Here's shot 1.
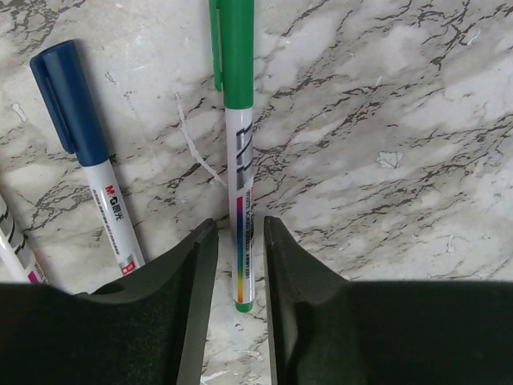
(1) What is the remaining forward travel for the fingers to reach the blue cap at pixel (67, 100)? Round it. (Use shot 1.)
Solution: Around 1 cm
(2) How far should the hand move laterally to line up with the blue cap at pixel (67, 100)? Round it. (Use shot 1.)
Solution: Left: 6 cm
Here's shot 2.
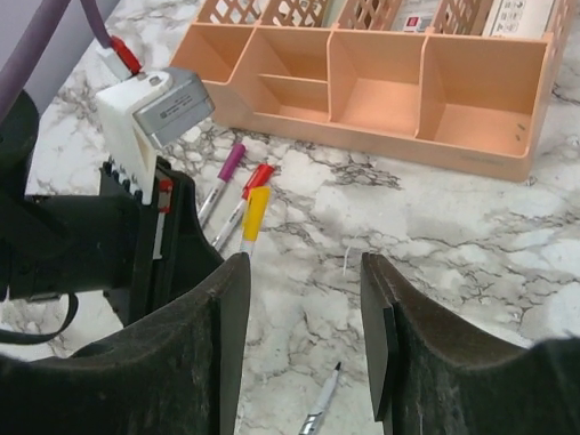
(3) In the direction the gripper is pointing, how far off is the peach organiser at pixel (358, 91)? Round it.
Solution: Around 26 cm
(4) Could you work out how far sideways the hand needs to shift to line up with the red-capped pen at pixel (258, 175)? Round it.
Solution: Left: 6 cm
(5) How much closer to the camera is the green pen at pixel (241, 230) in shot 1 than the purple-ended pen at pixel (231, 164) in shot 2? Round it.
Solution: 31 cm
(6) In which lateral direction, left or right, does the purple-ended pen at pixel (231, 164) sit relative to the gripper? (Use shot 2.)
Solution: Left
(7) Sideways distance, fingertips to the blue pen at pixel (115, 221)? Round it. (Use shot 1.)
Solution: Left: 5 cm
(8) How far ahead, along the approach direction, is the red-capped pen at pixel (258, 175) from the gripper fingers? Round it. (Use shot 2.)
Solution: Around 22 cm
